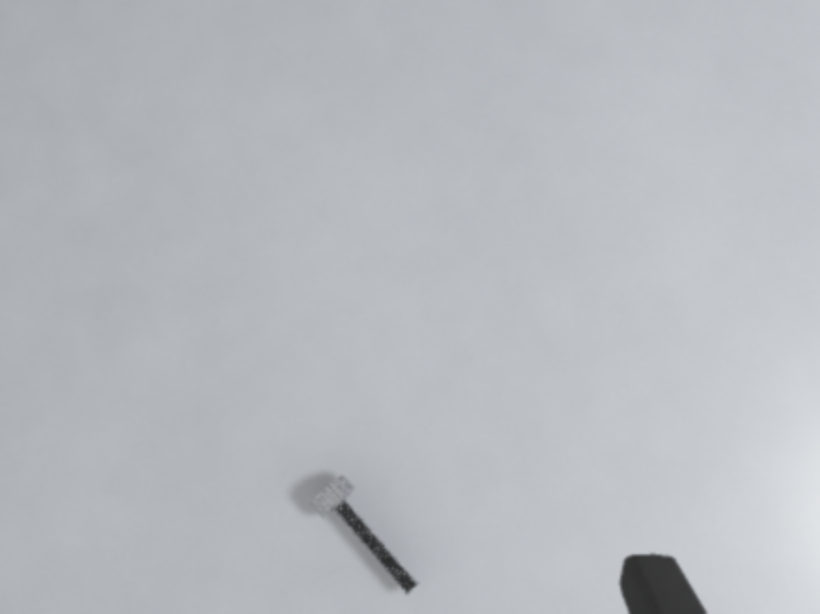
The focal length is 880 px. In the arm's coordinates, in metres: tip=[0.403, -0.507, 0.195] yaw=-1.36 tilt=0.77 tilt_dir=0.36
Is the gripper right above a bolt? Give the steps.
Bolt: at (355, 523)
Where the gripper would land if it went straight down: (389, 504)
Error right in the picture: about -0.010 m
Error up in the picture: about -0.005 m
Picture right, in the arm's axes = (cos(yaw), sin(yaw)) = (cos(-1.36), sin(-1.36)) = (0.209, -0.978)
Picture up, in the arm's axes = (-sin(yaw), cos(yaw)) = (0.978, 0.209)
Move = error right * picture right + error up * picture up = -0.010 * (0.209, -0.978) + (-0.005) * (0.978, 0.209) = (-0.007, 0.009) m
Goal = tip + move = (0.403, -0.507) + (-0.007, 0.009) = (0.396, -0.498) m
Length of the move = sqrt((-0.007)^2 + 0.009^2) = 0.011 m
Lined up (within 0.02 m)? 0.011 < 0.02, so yes
